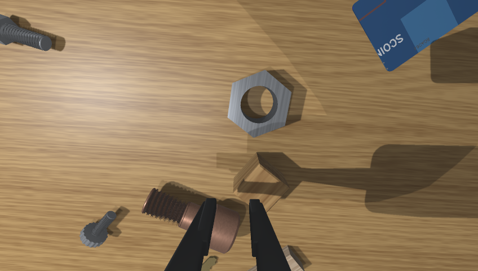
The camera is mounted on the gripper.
Am I, at my fingertips, closer than 20 millimetres to the bolt at (x=187, y=213)? No
Before grasping the spot at pixel (x=420, y=131), does the gripper need to go left? No
How far must I translate sideways so my jaws align with the bolt at (x=21, y=35)? Tell me briefly. 135 millimetres left or so.
Please report the distance between the fingertips and the nut. Tell me briefly. Around 63 millimetres, I'd say.
How far forward is the bolt at (x=97, y=231), measured from the fingertips along where the gripper points? Tell me briefly. I'd say 36 millimetres.
Quick one: lateral offset from the jaws to the bolt at (x=97, y=231)? Tell me briefly. Roughly 106 millimetres left for the bolt at (x=97, y=231).
